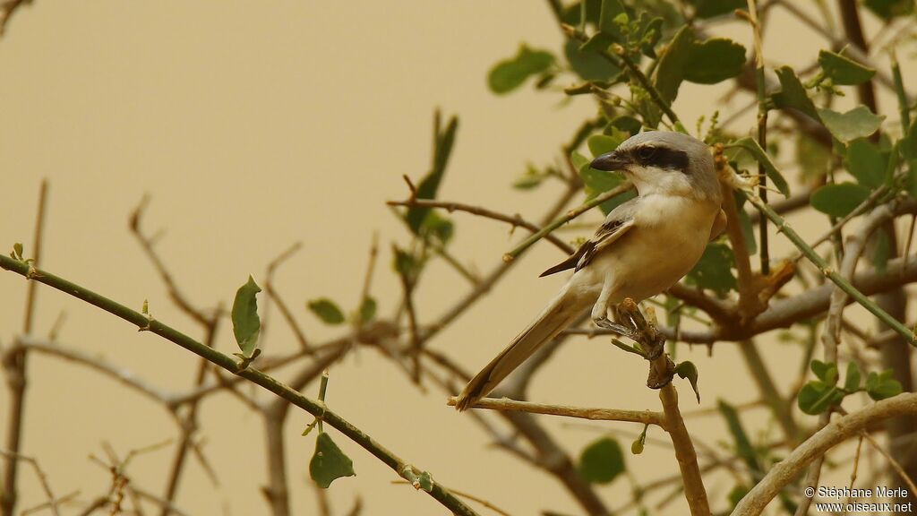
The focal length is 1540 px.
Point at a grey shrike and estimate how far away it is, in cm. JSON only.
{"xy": [626, 245], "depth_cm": 86.0}
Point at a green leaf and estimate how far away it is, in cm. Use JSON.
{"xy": [434, 172], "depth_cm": 101.9}
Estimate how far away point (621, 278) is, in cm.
86.1
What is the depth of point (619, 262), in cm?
86.3
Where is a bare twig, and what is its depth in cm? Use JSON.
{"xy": [569, 410], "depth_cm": 75.4}
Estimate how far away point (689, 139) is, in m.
0.849
